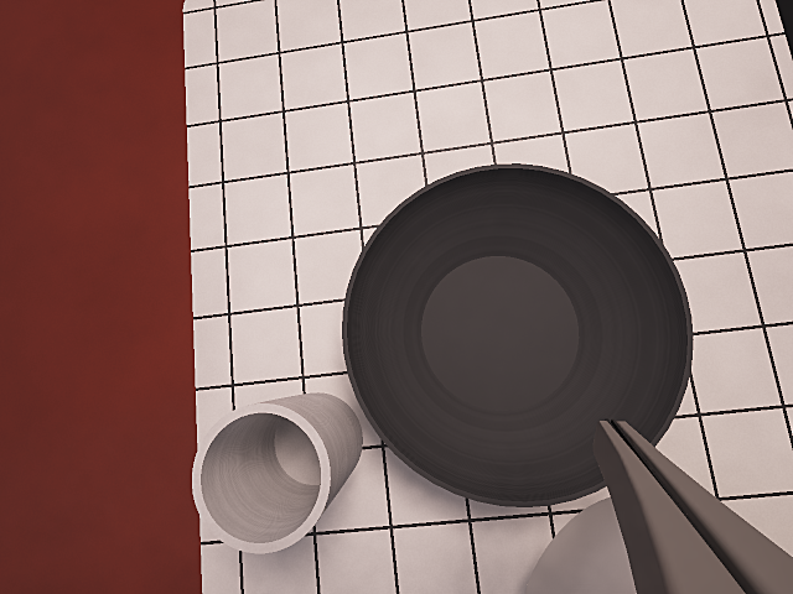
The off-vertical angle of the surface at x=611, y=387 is 47°.
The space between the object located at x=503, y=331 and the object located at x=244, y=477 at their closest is 10 mm.
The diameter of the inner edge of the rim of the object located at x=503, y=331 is 129 mm.
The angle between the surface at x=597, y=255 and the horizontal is 44°.
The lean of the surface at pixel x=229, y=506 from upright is 0°.
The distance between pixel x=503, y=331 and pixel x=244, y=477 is 126 mm.
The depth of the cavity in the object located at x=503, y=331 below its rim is 33 mm.
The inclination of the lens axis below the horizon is 80°.
